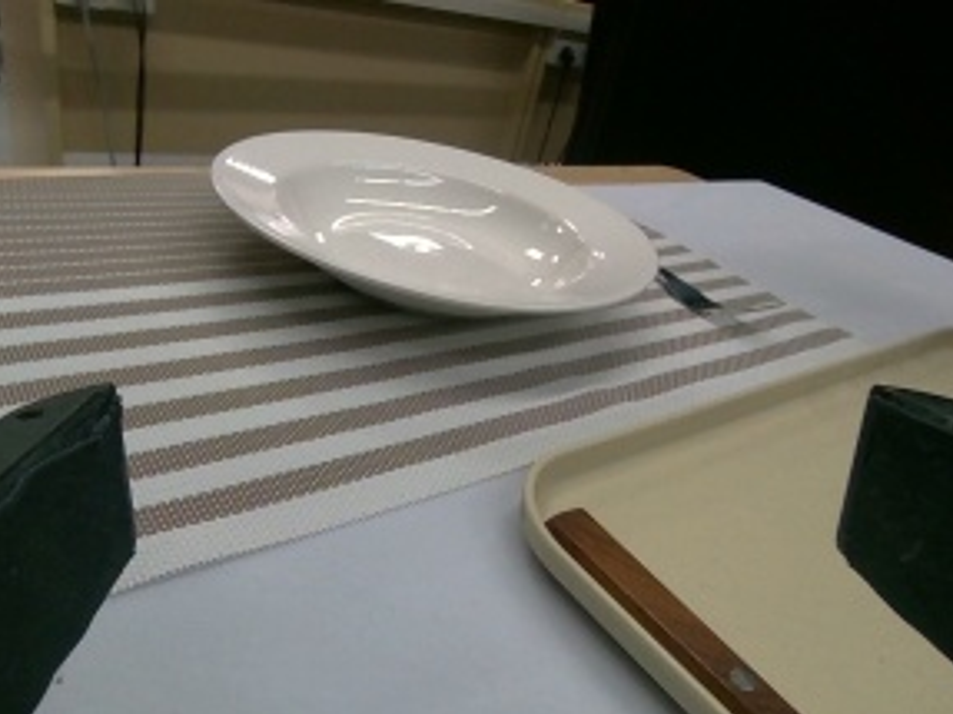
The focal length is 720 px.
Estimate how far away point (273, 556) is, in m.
0.189
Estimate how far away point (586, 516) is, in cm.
20.5
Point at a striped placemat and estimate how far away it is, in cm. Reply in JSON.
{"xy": [117, 317], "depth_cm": 27.1}
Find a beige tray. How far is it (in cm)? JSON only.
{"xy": [738, 483], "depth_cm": 25.5}
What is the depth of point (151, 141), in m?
1.424
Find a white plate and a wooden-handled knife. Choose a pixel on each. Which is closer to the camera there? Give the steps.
White plate: at (436, 224), depth: about 40.1 cm
Wooden-handled knife: at (705, 652), depth: about 17.2 cm
Depths: 17.2 < 40.1
Answer: wooden-handled knife
